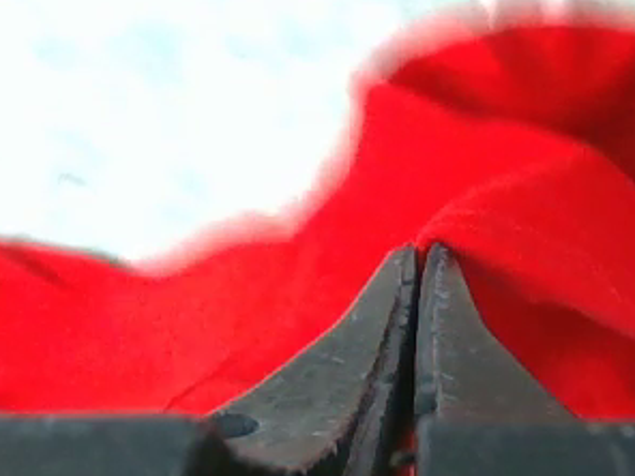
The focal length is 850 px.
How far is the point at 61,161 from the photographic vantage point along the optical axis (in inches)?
16.44

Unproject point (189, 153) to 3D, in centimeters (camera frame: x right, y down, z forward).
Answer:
(-5.5, -3.8, 38.7)

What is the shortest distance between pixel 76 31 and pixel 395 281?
0.336 metres

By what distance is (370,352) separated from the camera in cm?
9.9

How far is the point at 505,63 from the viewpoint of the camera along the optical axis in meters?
0.311

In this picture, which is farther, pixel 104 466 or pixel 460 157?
pixel 460 157

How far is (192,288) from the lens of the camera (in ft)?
1.238

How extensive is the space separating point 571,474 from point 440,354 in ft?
0.214

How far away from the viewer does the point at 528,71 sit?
306 millimetres

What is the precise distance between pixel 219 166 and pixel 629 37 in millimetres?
183

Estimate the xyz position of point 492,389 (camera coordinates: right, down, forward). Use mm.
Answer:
(18, 15, 86)

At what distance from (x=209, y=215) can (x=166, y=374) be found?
69mm

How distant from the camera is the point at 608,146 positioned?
0.970 feet

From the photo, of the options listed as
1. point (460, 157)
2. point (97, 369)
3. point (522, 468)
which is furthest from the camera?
point (97, 369)

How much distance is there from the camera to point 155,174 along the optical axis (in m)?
0.394

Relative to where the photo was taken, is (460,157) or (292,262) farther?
(292,262)

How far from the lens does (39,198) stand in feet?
1.383

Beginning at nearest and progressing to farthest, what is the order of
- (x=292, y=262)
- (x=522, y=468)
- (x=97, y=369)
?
(x=522, y=468) < (x=292, y=262) < (x=97, y=369)

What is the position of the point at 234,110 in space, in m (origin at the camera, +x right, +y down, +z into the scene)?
(-0.035, -0.057, 0.378)

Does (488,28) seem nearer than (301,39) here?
Yes

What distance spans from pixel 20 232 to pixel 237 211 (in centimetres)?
11.7

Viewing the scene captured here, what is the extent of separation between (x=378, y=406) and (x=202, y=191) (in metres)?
0.304

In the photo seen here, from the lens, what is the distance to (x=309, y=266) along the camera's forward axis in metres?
0.350
